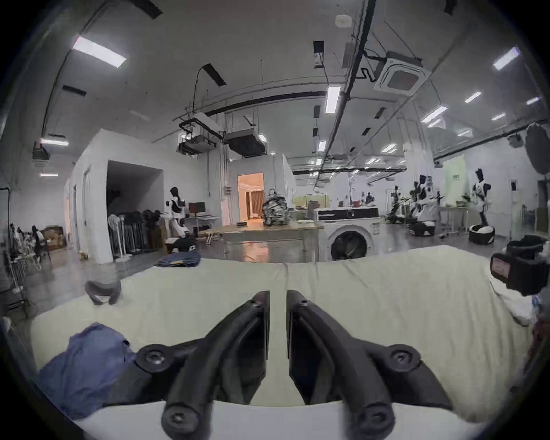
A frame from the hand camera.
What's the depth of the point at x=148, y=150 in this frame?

~140.5 inches.

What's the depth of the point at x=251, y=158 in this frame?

~255.7 inches.

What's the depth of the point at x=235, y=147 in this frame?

~213.2 inches.

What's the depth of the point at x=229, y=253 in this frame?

~65.5 inches.

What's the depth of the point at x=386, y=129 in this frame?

~227.6 inches.

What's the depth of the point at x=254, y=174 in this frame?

~259.0 inches.

